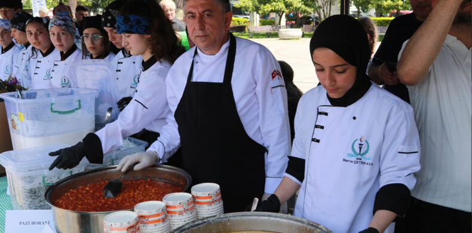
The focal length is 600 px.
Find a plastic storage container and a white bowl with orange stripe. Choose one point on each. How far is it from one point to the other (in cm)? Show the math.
Plastic storage container: at (100, 84), depth ~ 314.2 cm
White bowl with orange stripe: at (152, 214), depth ~ 190.8 cm
Offset across the image ~ 65.5 cm
Depth offset = 314.2 - 190.8 = 123.4 cm
Total distance = sqrt(offset across the image**2 + depth offset**2) = sqrt(65.5**2 + 123.4**2) = 139.7 cm
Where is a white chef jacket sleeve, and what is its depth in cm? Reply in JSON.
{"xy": [272, 116], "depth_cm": 244.5}
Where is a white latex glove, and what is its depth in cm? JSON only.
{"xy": [139, 159], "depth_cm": 239.8}
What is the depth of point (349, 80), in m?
1.957
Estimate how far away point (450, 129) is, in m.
2.003
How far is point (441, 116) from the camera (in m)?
2.024
